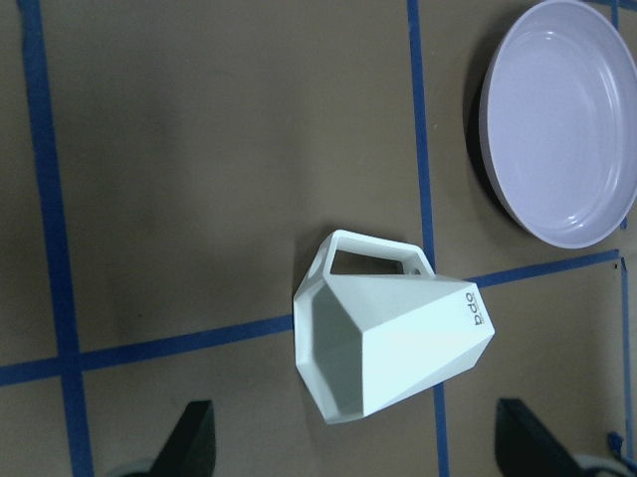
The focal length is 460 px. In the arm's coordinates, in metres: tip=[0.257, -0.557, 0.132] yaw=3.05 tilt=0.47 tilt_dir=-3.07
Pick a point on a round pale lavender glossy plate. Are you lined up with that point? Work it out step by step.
Round pale lavender glossy plate: pixel (558, 101)
Where the gripper would land: (244, 329)
Offset right in the picture ≈ 0.278 m
Offset up in the picture ≈ 0.167 m
Picture right, in the arm's axes = (cos(yaw), sin(yaw)) = (cos(3.05), sin(3.05)) = (-0.996, 0.091)
Picture up, in the arm's axes = (-sin(yaw), cos(yaw)) = (-0.091, -0.996)
Move = offset right * picture right + offset up * picture up = 0.278 * (-0.996, 0.091) + 0.167 * (-0.091, -0.996) = (-0.292, -0.141) m
New position = tip + move = (0.257, -0.557) + (-0.292, -0.141) = (-0.035, -0.698) m
Distance to move = sqrt((-0.292)^2 + (-0.141)^2) = 0.324 m
Lined up (within 0.02 m)? 0.324 >= 0.02, so no
